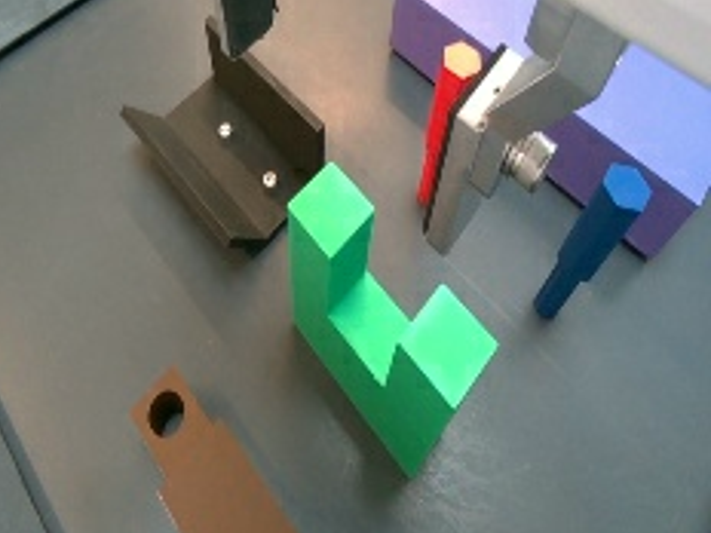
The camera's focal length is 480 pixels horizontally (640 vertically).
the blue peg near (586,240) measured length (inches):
4
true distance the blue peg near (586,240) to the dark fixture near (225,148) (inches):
10
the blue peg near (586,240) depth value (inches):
10
